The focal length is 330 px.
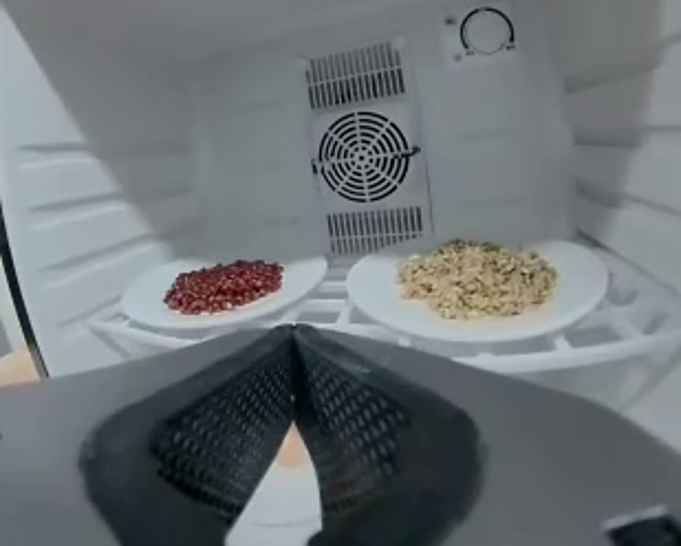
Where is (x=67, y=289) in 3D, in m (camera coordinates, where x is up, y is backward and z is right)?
(-0.024, -0.194, -0.186)

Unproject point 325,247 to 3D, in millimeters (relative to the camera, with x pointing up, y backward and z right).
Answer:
(24, -331, -15)

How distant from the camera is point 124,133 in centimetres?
21.9

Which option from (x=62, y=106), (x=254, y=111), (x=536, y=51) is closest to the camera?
(x=62, y=106)

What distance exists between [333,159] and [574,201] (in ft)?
0.683

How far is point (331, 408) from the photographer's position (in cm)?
10.0

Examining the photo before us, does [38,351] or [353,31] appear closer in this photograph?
[38,351]

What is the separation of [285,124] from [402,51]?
0.128m

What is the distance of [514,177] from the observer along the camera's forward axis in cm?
26.5

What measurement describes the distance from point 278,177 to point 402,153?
4.78 inches

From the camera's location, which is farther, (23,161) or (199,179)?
(199,179)

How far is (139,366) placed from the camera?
80 millimetres

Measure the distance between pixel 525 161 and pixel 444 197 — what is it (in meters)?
0.076

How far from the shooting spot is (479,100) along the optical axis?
245 millimetres

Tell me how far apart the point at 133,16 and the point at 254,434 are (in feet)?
0.894

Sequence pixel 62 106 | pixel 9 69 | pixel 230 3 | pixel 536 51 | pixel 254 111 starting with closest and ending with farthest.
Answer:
1. pixel 9 69
2. pixel 62 106
3. pixel 230 3
4. pixel 536 51
5. pixel 254 111

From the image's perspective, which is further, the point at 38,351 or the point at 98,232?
the point at 98,232

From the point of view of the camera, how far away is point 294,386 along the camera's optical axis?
0.114 metres

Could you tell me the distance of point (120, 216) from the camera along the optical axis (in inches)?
9.08

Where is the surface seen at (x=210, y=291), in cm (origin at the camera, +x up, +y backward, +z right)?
(-1.6, -23.0, -9.0)

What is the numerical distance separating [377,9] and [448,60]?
3.03 inches

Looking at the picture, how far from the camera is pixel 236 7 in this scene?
0.195m

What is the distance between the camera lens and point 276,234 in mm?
337
